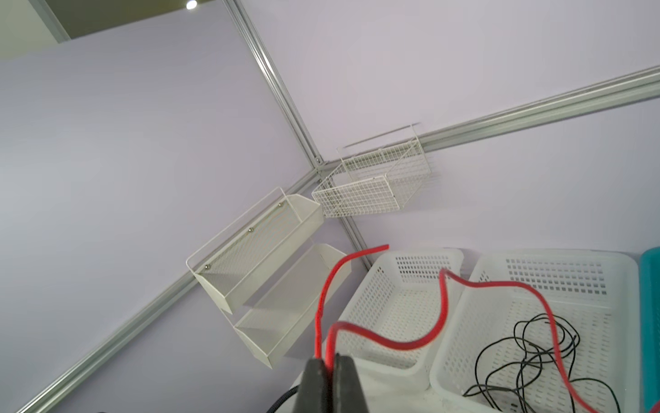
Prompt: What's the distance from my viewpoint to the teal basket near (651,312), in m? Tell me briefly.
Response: The depth is 0.456 m.

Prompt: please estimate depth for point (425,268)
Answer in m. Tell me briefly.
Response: Looks like 0.866 m.

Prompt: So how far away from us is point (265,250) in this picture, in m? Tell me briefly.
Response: 0.849 m or so.

